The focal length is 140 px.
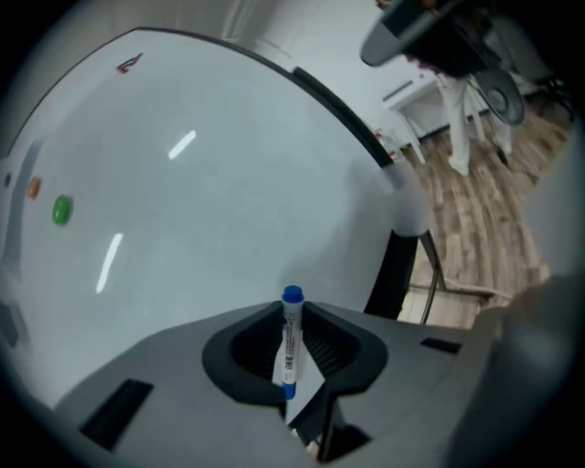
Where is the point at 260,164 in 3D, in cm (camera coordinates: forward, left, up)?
(12.7, 3.2, 6.9)

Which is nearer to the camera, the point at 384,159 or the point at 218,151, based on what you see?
the point at 218,151

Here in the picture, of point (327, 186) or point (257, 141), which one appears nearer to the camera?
point (257, 141)

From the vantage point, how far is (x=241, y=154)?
0.121m

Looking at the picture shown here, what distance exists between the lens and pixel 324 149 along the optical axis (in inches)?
6.48

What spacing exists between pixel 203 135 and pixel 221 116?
33 mm

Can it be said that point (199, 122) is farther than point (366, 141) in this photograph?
No

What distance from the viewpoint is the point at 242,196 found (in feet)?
0.390

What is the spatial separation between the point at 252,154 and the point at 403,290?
0.825ft

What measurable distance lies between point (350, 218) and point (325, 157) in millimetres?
86

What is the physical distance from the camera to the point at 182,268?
0.093 m

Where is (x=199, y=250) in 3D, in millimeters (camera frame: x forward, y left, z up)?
(101, 75, -14)

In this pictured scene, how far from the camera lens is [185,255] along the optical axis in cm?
9.5

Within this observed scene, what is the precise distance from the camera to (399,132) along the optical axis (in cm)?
131.3

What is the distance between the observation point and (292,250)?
134 mm

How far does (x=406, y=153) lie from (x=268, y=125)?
249.3cm

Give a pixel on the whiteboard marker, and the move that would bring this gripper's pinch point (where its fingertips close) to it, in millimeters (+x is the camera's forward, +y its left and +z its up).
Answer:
[290,352], offset (-14, 9, -47)

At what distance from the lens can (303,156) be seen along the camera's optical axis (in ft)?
0.489
